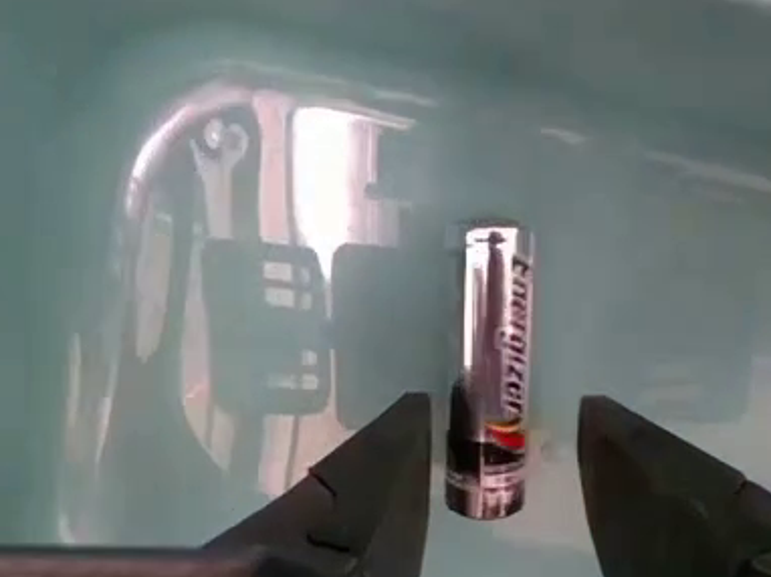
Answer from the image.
Distance from the claw tips to the silver battery is estimated at 1.1 cm.
